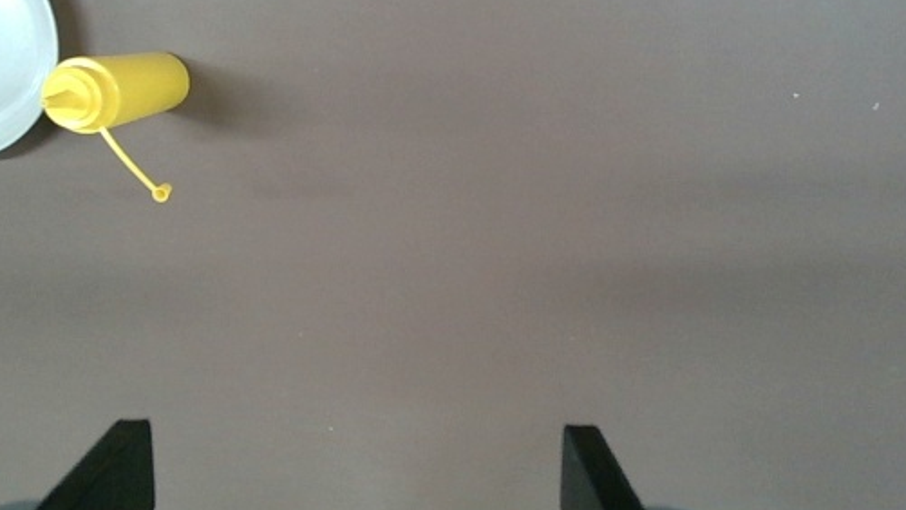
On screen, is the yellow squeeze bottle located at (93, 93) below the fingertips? No
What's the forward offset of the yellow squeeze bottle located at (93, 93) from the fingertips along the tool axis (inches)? 10.7 inches
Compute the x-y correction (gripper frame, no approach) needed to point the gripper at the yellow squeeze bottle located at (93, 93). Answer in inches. Left by 7.0 inches, up by 3.4 inches
